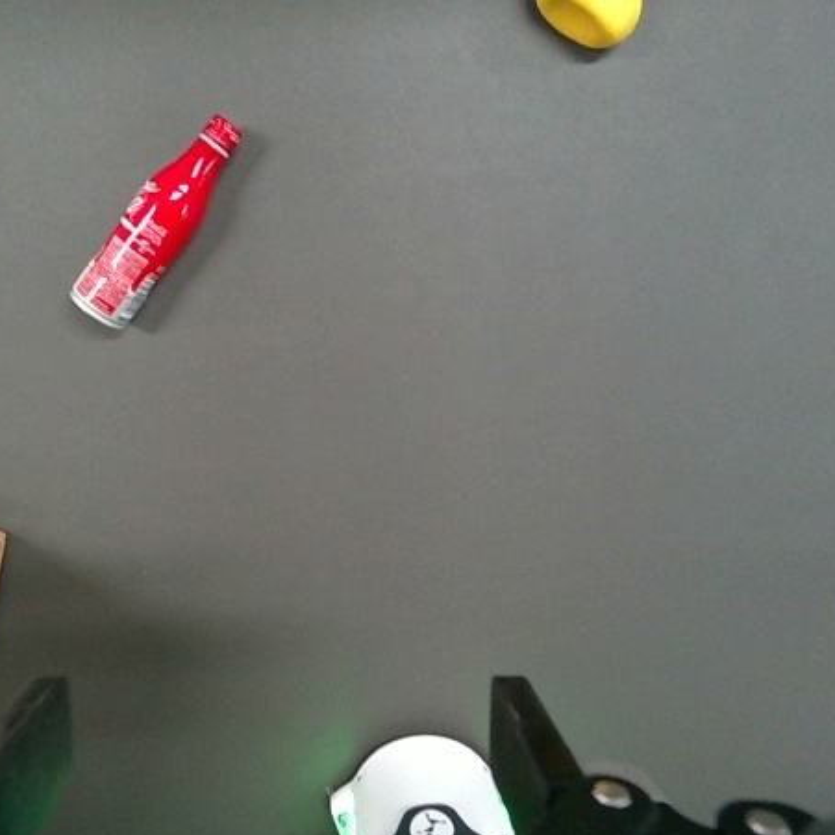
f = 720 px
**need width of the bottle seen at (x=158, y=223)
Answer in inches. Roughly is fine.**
2

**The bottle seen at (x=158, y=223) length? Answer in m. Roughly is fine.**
0.19

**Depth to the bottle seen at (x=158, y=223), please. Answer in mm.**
561

